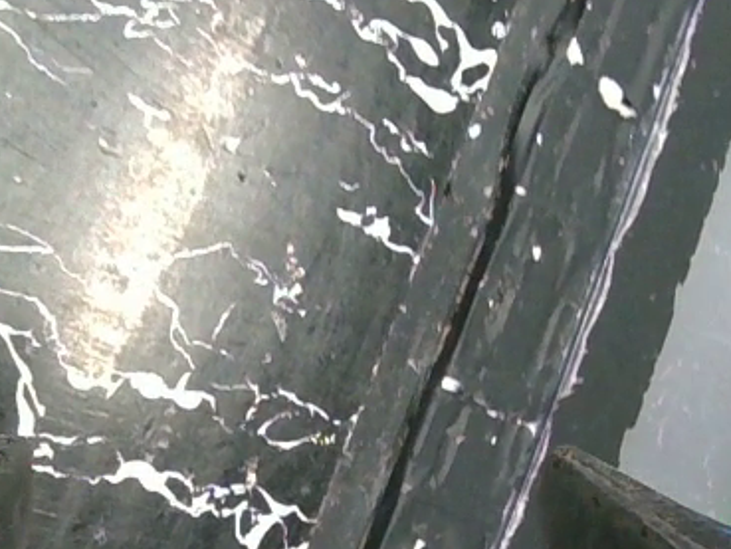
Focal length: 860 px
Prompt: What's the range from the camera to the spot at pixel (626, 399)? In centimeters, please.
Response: 44.3 centimeters.

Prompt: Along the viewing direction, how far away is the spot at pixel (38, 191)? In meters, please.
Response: 0.294 meters.

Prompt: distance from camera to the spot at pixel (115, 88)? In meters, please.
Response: 0.309 meters.

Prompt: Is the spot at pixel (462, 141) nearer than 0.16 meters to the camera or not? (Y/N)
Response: N.

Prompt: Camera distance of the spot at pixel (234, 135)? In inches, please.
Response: 13.1 inches.

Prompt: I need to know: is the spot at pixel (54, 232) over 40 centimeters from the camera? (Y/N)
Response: N.

